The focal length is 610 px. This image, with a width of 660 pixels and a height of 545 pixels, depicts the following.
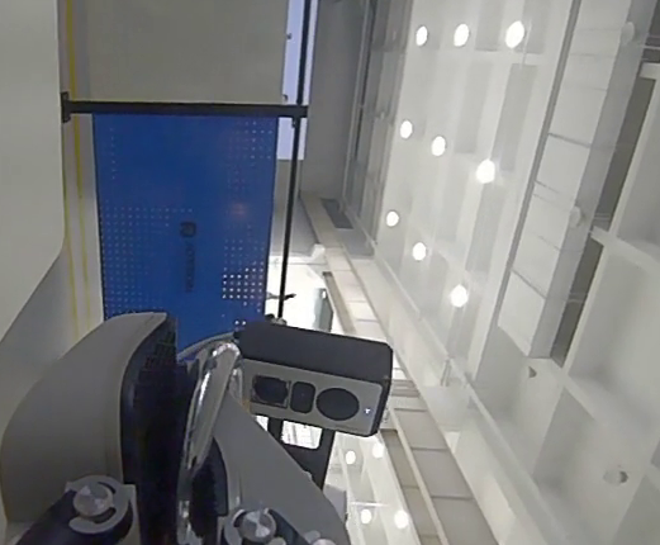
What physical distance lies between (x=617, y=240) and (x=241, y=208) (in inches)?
162.55

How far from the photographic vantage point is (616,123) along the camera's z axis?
6.165 m

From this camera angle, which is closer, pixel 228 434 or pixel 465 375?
pixel 228 434

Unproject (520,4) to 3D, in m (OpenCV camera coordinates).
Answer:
(1.825, -2.615, 6.933)

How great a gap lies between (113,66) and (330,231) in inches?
215.99

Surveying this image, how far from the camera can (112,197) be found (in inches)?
113.00

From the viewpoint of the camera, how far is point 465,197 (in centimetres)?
766.0

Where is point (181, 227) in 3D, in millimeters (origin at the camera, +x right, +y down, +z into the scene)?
(-716, -229, 2970)

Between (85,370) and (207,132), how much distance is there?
9.327 feet

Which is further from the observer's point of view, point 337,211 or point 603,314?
point 337,211

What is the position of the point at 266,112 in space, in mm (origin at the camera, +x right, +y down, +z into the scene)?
(-287, -706, 2836)

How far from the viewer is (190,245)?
3010mm

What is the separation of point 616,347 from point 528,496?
5.275 ft

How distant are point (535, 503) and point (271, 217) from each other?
4.570m

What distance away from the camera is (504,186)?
7237 mm

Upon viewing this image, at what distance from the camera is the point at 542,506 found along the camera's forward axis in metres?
6.068

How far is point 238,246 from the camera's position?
3.056 m

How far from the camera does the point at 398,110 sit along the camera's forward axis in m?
8.284

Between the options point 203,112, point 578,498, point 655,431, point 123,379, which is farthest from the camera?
point 578,498

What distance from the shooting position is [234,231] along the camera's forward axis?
302.4 cm

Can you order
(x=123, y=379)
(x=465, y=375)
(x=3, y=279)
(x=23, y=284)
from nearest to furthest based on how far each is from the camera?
(x=123, y=379) < (x=3, y=279) < (x=23, y=284) < (x=465, y=375)

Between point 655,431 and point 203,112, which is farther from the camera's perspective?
point 655,431

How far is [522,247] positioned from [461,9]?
110.10 inches
